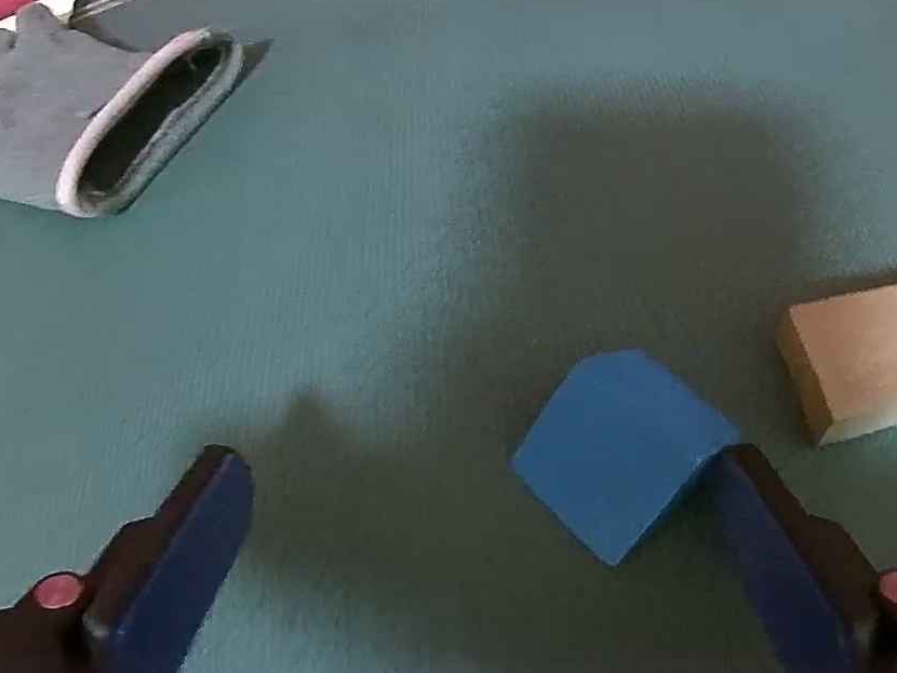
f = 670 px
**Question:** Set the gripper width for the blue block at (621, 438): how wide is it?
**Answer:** about 3.4 centimeters

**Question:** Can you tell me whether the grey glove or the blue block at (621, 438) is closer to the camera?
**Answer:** the blue block

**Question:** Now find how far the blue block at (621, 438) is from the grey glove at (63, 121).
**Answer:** about 22.5 centimeters

